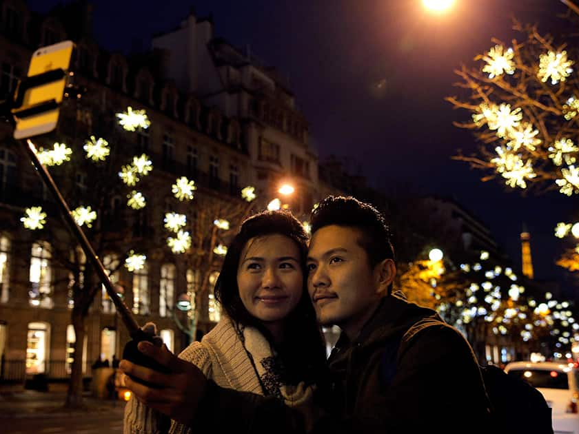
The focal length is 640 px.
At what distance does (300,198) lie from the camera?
174 ft

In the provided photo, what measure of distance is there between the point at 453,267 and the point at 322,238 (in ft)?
146

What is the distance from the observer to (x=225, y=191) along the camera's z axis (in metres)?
46.3

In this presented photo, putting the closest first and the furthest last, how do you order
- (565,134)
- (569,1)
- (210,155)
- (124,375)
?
1. (124,375)
2. (569,1)
3. (565,134)
4. (210,155)

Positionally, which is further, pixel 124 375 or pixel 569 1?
pixel 569 1

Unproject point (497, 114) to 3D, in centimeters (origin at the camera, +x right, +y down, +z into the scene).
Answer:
(418, -207, 1266)

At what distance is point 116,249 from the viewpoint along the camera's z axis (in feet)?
86.3

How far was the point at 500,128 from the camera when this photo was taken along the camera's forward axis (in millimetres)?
12862

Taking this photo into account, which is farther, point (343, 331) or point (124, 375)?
point (343, 331)

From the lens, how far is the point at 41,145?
953 inches

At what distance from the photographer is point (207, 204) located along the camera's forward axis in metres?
30.3

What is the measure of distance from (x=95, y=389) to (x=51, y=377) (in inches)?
172

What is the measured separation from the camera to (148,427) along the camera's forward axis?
2042mm

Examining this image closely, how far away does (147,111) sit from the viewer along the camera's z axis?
40606 mm

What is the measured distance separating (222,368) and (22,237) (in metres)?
32.2

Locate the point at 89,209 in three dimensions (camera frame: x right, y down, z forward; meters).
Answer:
(-6.81, -0.25, 21.88)

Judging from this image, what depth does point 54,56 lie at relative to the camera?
2081 millimetres

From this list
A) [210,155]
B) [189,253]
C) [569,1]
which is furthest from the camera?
[210,155]

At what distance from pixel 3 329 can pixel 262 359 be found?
31.4 m

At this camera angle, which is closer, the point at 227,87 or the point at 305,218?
the point at 305,218

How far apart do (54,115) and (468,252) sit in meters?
63.2

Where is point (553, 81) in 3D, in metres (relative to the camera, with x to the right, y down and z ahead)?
(5.37, -2.76, 12.80)

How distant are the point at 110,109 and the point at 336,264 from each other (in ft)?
79.8
